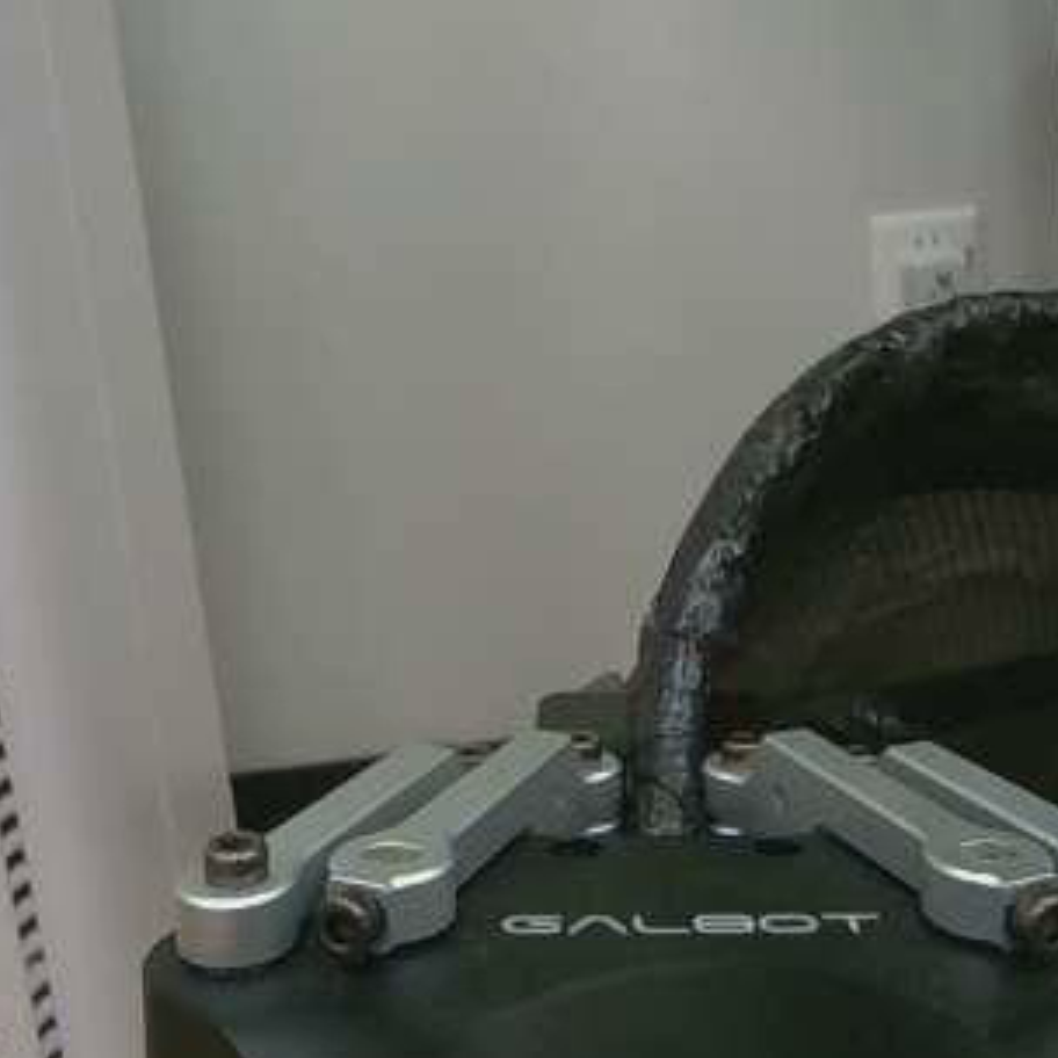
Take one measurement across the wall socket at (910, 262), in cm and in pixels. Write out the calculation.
Real size ~ 7.2 cm
Edges: (871, 267), (978, 255)
Apparent size = sqrt((978 - 871)**2 + (267 - 255)**2) = 108 px
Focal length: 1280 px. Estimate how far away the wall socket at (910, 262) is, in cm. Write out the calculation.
Depth = focal length * real size / apparent size = 1280 * 7.2 / 108 = 85.3 cm
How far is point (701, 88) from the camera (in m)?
0.82
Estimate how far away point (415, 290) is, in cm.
82.6
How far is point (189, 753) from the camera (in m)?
0.58
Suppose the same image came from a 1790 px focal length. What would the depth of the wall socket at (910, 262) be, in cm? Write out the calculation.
Depth = focal length * real size / apparent size = 1790 * 7.2 / 108 = 119.3 cm
